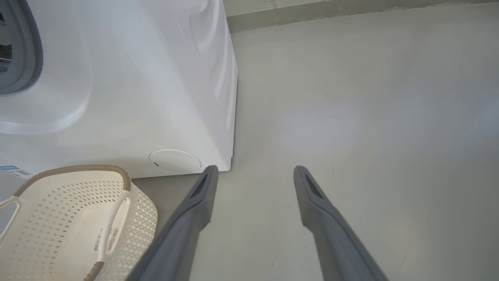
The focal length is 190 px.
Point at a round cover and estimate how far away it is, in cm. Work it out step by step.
Location: (175, 160)
Opposite edges: (150, 162), (200, 162)
Size in the image = 200 - 150 = 50 px
Real size ~ 10.9 cm
Distance from the camera = focal length * real size / size in the image = 190 * 10.9 / 50 = 41.4 cm
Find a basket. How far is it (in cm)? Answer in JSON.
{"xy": [59, 202], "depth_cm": 42.7}
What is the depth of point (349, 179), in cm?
39.9
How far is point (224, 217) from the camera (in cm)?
40.3
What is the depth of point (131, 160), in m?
0.407
